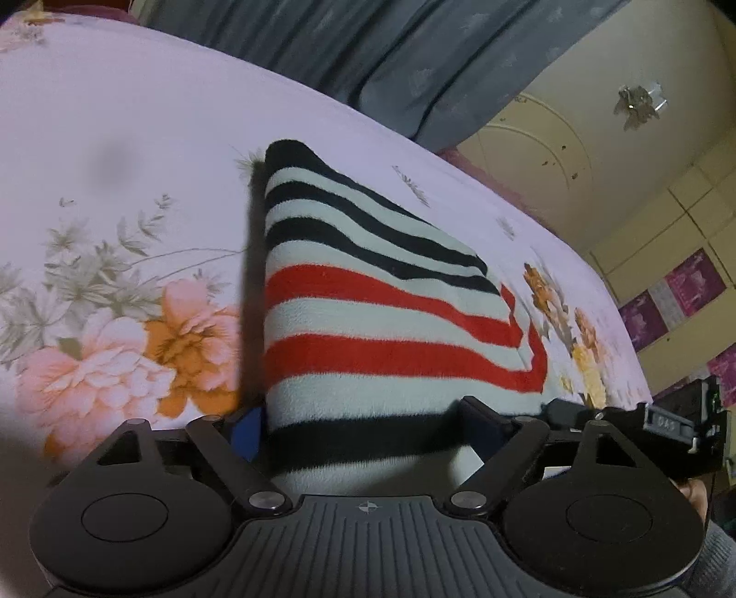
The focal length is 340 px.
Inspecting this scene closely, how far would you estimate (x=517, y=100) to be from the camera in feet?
4.451

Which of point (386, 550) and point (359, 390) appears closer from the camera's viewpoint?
point (386, 550)

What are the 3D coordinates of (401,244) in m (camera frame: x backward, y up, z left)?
(-0.230, 0.048, -0.023)

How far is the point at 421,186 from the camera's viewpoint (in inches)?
15.78

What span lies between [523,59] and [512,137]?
1.592 ft

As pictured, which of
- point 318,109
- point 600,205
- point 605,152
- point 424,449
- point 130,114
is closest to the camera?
point 424,449

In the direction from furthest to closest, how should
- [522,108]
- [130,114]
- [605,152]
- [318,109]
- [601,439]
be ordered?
[605,152] > [522,108] > [318,109] > [130,114] > [601,439]

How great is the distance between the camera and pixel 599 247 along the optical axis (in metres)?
2.498

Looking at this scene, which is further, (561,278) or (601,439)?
(561,278)

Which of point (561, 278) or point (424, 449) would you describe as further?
point (561, 278)

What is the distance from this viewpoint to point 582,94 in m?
1.317

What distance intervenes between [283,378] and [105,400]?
0.077 metres

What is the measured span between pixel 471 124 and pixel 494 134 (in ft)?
0.676

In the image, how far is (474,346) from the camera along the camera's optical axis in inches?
7.73

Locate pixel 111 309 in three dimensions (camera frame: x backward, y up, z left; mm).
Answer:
(-122, 2, 115)

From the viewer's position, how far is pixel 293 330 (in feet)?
0.465

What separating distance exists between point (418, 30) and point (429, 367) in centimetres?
144.2

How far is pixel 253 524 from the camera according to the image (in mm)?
53

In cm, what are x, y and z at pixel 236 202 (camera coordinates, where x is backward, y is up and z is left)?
(-20.1, 7.2, 8.5)

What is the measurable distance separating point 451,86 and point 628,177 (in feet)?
5.551

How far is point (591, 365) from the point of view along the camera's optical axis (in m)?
0.473

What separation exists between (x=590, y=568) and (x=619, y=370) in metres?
0.715

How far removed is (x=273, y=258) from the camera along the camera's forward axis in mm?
168
